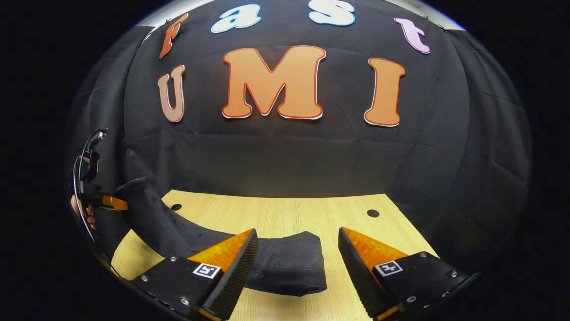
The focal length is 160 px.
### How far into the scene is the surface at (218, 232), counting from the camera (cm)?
43.1cm

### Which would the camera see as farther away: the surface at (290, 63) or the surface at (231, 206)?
the surface at (231, 206)

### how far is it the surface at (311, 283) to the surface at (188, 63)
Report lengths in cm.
89.4cm

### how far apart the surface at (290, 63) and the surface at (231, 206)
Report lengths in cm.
64.4cm

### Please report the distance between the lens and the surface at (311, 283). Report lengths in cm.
25.0cm

